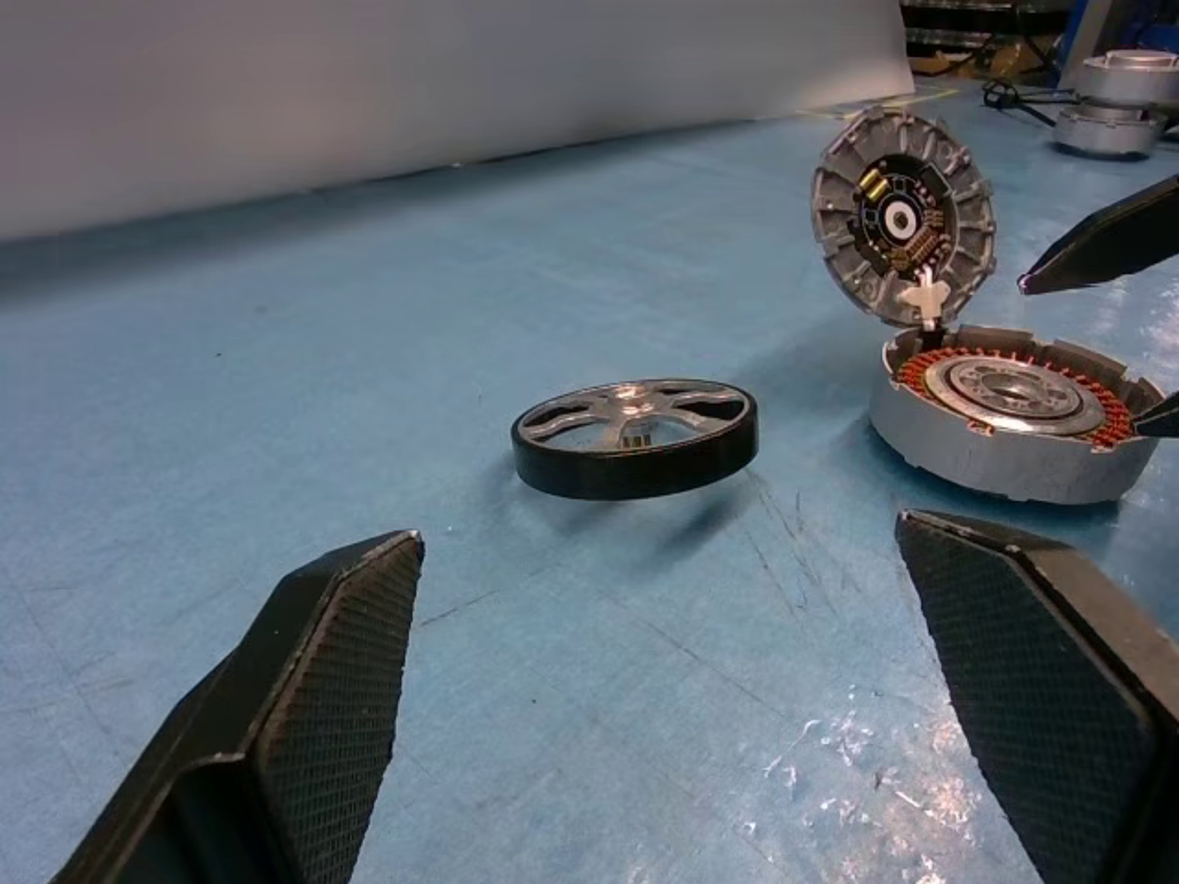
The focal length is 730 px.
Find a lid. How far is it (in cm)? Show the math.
Location: (903, 216)
Edges: (828, 149), (977, 287)
Size in the image = sqrt((977 - 828)^2 + (287 - 149)^2) = 203 px
True size ≈ 8.3 cm
Depth = focal length * true size / size in the image = 730 * 8.3 / 203 = 29.8 cm
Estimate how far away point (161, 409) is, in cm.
29.4
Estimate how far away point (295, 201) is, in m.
0.528
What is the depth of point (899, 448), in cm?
26.6
